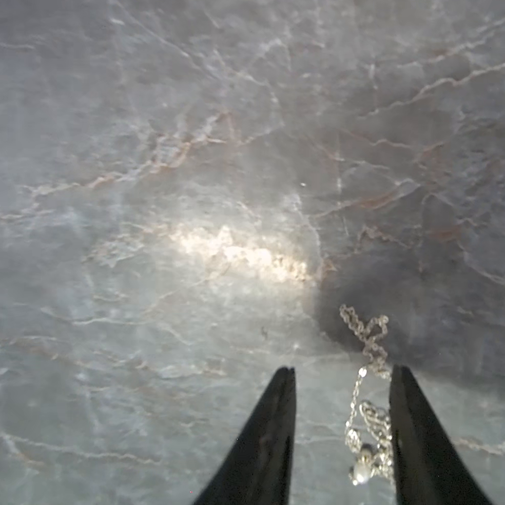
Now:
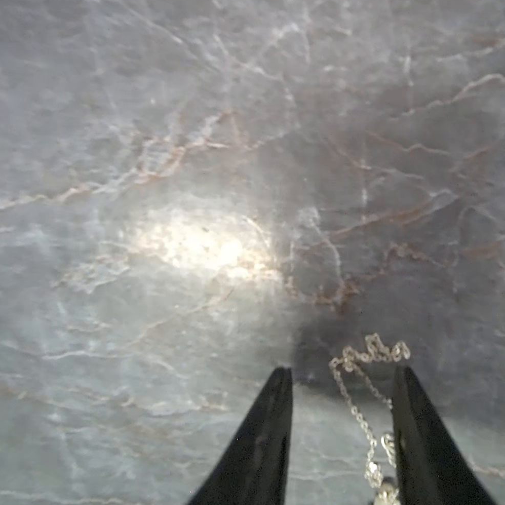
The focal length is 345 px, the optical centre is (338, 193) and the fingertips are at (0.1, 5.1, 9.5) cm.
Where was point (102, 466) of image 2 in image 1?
[119, 423]
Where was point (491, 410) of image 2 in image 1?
[458, 383]
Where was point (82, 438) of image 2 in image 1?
[103, 397]
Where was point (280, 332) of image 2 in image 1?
[270, 305]
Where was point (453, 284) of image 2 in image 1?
[419, 263]
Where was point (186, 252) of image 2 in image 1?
[190, 232]
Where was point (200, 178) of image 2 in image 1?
[202, 169]
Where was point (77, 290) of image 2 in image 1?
[102, 264]
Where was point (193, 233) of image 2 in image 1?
[196, 216]
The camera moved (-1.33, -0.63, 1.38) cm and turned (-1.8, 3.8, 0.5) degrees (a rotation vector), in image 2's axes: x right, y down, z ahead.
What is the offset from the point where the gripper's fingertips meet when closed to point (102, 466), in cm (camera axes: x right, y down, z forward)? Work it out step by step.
In image 1: (119, 423)
Lens distortion: small
Without the rotation = (119, 423) rotated by (1.8, -3.8, -0.5) degrees = (93, 420)
Parallax in y = 420 - 466 = -46 px
Pixels from centre = 420 - 193 = 227 px
Depth = (focal length * move down - pixels from centre * move ahead) / parallax = (345 * (-0.63) - 227 * 1.38) / (-46) = (-217.35 - 313.26) / (-46) = -530.61 / (-46) = 11.5 cm
Right of the camera ~ -7.9 cm
Down from the camera ~ 8.5 cm
Offset = (right, down, depth) - fingertips = (-7.9, 8.5, 11.5) - (0.1, 5.1, 9.5) = (-8.0, 3.4, 2.0) cm
Would closing now pinch that exact spot? no
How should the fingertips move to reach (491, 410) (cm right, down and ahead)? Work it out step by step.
In image 1: (458, 383)
Lens distortion: small
Without the rotation = (458, 383) rotated by (1.8, -3.8, -0.5) degrees = (433, 365)
Parallax in x = 433 - 491 = -58 px
Pixels from centre = 433 - 338 = 95 px
Depth = (focal length * move right - pixels from centre * move ahead) / parallax = (345 * (-1.33) - 95 * 1.38) / (-58) = (-458.85 - 131.1) / (-58) = -589.95 / (-58) = 10.2 cm
Right of the camera ~ 4.5 cm
Down from the camera ~ 6.0 cm
Offset = (right, down, depth) - fingertips = (4.5, 6.0, 10.2) - (0.1, 5.1, 9.5) = (4.4, 0.9, 0.7) cm
Would closing now pinch that exact spot? maybe
